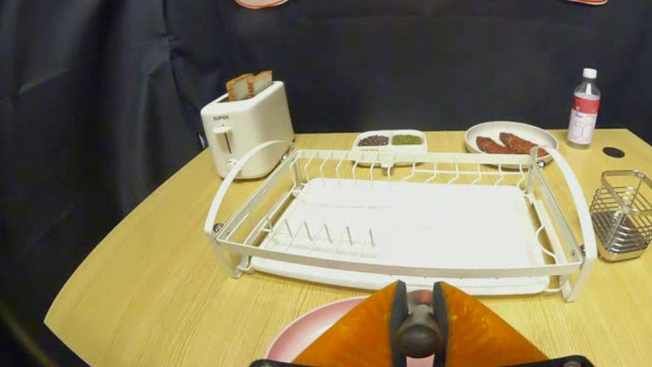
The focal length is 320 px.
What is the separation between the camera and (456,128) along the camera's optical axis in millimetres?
756

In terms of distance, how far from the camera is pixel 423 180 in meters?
0.504

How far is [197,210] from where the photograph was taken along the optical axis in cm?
51.7

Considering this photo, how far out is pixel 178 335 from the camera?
11.39 inches

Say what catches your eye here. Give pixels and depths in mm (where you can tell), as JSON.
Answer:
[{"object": "wooden table", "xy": [170, 299], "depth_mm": 341}, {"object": "small divided dish", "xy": [389, 144]}, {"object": "white toaster", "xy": [247, 127], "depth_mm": 539}, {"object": "bottle", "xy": [584, 108], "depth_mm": 472}, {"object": "dark rounded spoon handle", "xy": [418, 333]}]

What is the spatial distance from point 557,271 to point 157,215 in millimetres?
574

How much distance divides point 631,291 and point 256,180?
23.81 inches

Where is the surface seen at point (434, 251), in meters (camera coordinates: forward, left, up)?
(0.359, -0.123, -0.095)

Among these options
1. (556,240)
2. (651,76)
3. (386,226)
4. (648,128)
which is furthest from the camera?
(648,128)

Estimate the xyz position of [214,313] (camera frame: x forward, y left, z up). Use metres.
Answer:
(0.320, 0.134, -0.163)

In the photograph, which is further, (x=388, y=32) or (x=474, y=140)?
(x=388, y=32)

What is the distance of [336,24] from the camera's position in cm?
69.7

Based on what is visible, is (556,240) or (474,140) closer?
(556,240)

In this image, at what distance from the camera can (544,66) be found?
1.956 ft

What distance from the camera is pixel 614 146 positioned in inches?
19.68

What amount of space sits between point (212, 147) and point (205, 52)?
0.462m

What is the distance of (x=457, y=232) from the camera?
14.99 inches

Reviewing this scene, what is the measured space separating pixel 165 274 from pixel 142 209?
0.213 m
